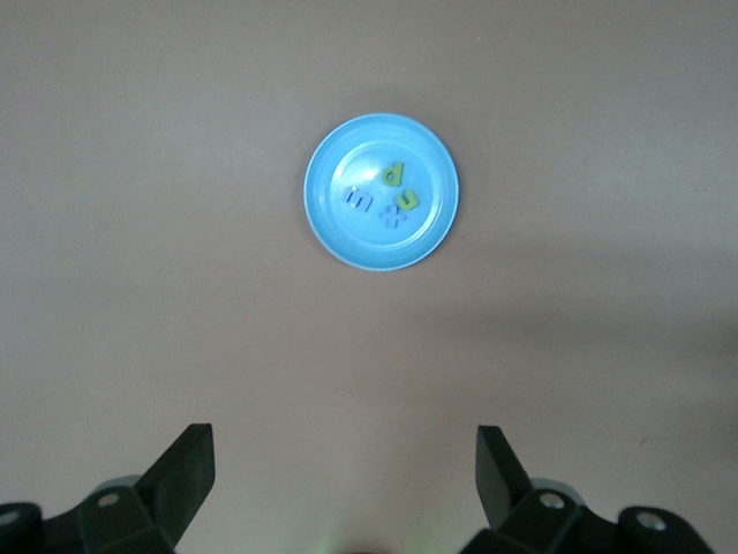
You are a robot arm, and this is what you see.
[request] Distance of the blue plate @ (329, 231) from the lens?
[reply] Roughly 60 cm.
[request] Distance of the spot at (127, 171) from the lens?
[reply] Roughly 61 cm.
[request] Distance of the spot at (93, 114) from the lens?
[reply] Roughly 60 cm.
